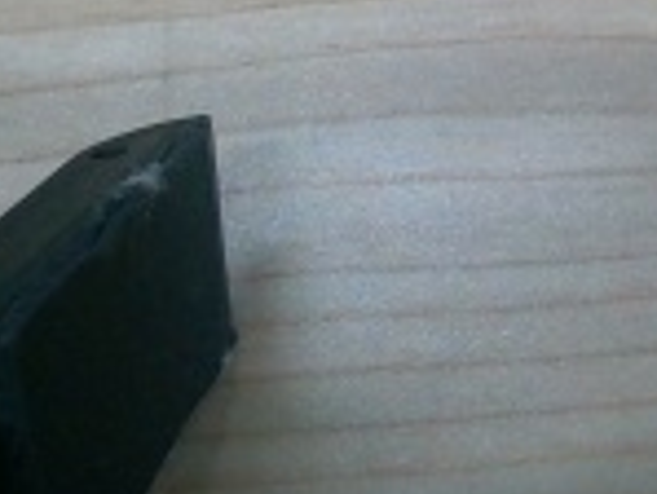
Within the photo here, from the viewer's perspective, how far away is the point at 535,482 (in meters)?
0.098

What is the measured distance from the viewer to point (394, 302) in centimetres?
10.7

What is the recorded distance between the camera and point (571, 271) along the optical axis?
10.4cm

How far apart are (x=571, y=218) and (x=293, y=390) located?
35 mm

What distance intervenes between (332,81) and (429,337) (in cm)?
3.4

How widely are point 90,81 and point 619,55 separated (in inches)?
2.55

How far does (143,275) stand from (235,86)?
48 mm

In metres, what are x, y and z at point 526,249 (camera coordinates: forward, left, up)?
(0.106, -0.022, 0.000)

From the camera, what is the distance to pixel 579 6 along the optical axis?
0.114 m

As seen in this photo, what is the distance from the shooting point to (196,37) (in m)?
0.123

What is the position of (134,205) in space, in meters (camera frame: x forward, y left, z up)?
(0.077, 0.014, 0.003)

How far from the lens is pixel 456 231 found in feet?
0.355

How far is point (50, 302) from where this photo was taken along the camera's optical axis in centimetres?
6.7

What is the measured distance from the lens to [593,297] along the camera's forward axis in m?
0.103

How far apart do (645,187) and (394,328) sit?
1.28 inches

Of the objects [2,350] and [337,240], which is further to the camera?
[337,240]

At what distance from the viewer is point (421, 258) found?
10.8 cm

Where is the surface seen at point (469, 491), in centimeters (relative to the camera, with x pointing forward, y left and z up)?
(9.9, -1.5, -2.5)
